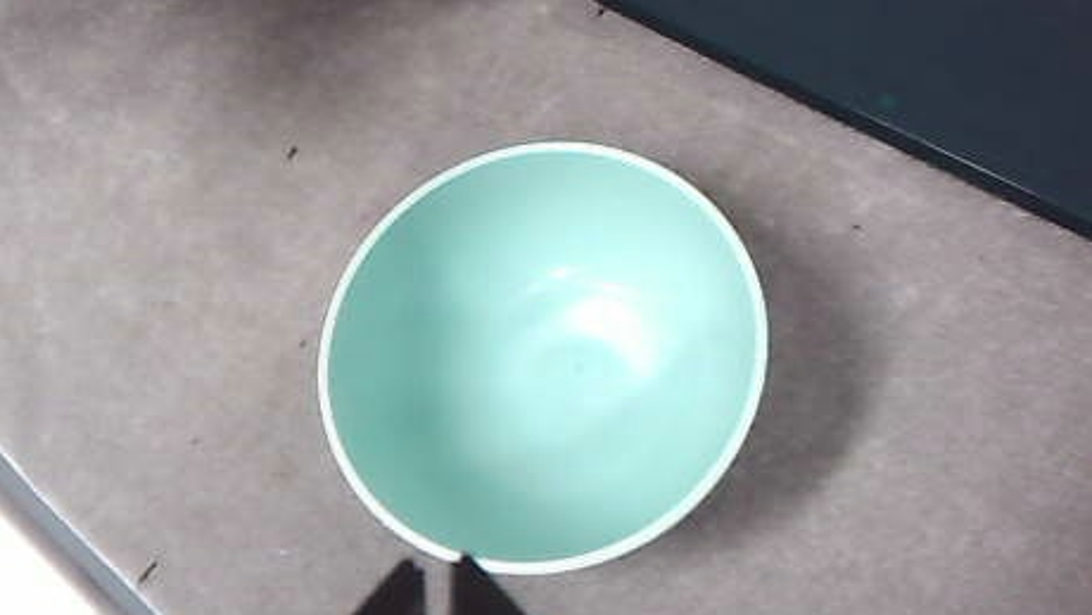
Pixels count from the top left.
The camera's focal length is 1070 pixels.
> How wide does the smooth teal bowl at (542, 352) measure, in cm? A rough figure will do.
12 cm
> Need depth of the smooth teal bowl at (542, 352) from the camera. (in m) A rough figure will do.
0.34 m
